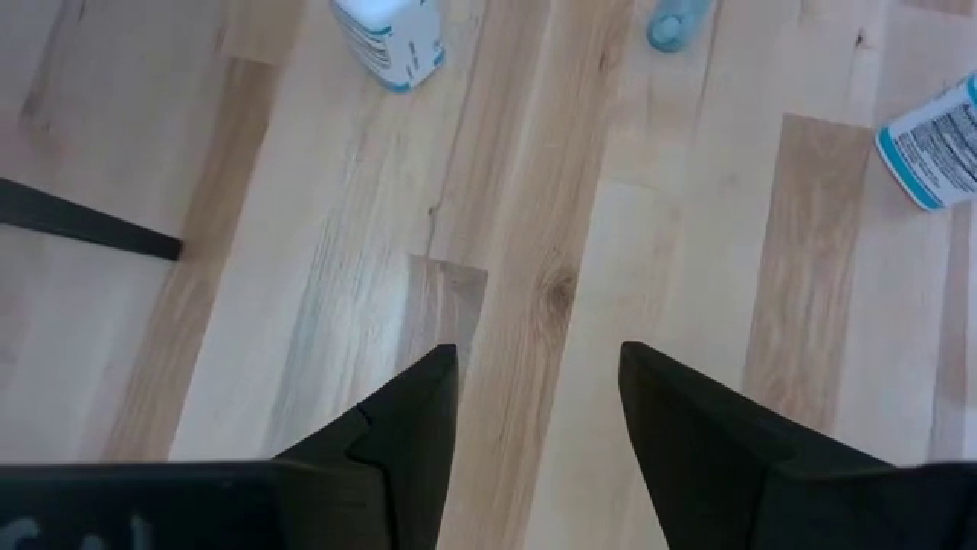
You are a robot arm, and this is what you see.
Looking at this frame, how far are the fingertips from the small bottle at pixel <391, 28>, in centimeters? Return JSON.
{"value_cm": 16.9}
